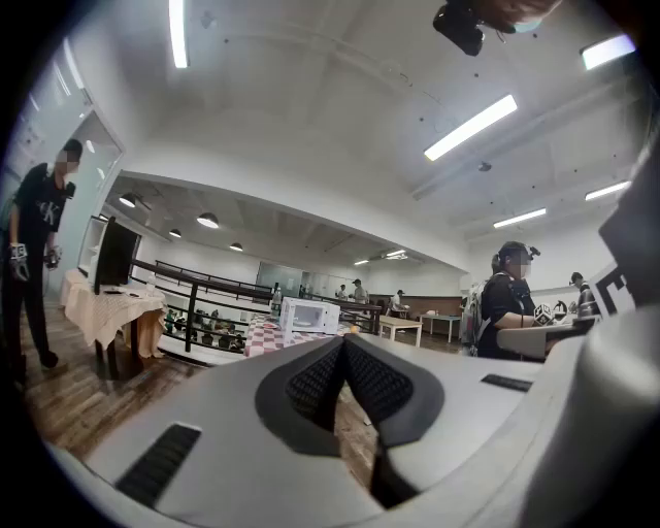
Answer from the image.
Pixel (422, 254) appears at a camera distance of 2.94 m.
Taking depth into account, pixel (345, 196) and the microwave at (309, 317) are 1.88 m apart.
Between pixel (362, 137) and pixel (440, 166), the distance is 1.55 m.
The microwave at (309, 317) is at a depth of 1.41 m.
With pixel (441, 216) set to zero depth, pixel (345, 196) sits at -1.16 m.
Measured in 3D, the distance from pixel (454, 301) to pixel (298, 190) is 5.56 m.
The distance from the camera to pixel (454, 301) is 4.38 m.
